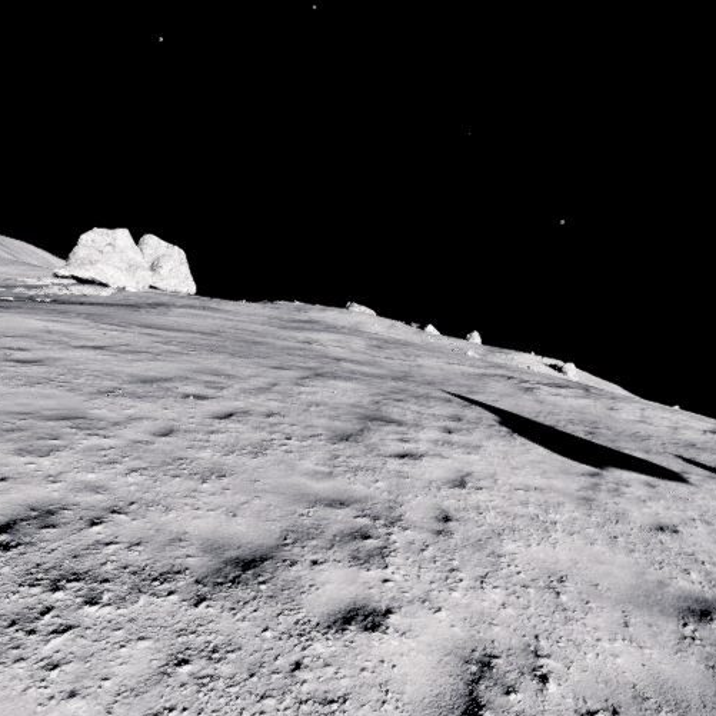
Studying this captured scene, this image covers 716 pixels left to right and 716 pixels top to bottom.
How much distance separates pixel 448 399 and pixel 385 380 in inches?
85.8

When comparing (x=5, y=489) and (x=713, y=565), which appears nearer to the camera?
(x=5, y=489)

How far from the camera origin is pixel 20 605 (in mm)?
3340

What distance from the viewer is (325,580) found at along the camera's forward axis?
4289mm

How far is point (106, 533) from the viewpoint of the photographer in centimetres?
429

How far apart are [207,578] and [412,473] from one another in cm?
388

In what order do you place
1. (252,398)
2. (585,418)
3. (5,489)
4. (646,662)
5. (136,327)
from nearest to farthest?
(646,662), (5,489), (252,398), (136,327), (585,418)

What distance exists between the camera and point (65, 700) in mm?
2761

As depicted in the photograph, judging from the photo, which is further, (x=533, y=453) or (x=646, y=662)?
(x=533, y=453)

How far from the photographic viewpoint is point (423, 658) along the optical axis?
12.0 ft

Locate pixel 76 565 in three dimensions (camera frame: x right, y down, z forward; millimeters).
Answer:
(-2322, 1712, 3830)

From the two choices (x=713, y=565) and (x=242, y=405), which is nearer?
(x=713, y=565)

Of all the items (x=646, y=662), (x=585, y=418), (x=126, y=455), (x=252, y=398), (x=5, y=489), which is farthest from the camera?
(x=585, y=418)

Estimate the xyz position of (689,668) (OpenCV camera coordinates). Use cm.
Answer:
(296, 277, 419)

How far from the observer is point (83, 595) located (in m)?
3.54

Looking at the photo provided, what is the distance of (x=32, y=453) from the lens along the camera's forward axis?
212 inches

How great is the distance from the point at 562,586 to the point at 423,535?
1541 mm

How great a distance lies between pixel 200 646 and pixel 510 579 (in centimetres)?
320

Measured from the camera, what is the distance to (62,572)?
12.2ft

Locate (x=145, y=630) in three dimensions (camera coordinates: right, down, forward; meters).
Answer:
(-1.53, 1.96, 3.35)

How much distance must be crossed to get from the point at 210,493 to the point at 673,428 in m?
17.7

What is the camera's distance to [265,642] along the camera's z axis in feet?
11.4

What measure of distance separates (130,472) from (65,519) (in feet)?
3.61
